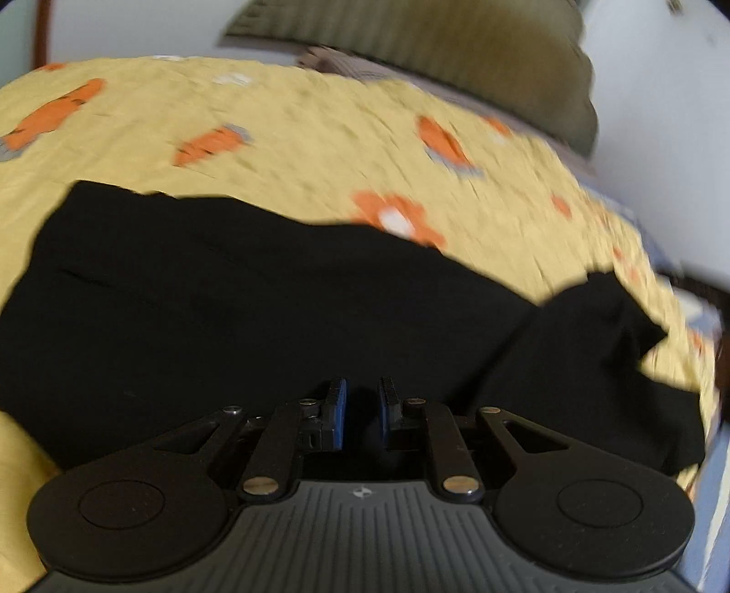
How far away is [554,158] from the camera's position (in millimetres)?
825

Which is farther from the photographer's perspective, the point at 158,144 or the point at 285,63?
the point at 285,63

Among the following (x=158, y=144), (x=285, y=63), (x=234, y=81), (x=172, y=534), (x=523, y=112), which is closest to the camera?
(x=172, y=534)

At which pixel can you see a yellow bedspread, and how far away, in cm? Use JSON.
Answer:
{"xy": [292, 119], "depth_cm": 37.2}

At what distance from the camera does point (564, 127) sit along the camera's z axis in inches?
59.58

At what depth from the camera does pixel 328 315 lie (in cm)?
16.4

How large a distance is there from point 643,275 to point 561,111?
1.387m

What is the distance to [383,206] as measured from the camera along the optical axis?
0.309 metres

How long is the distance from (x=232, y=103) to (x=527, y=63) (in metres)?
1.503

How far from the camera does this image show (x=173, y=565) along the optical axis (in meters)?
0.035

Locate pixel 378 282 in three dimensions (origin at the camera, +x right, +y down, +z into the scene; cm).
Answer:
(0.9, -1.2, 18.3)

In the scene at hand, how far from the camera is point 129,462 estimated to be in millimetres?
58

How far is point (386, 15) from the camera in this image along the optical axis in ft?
2.998

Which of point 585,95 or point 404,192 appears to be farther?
point 585,95

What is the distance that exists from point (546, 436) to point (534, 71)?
1.776 metres

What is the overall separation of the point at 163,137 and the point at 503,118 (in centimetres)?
142.3

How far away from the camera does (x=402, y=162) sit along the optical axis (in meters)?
0.387

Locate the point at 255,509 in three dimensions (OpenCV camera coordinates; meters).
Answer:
(-0.019, 0.038, 0.053)
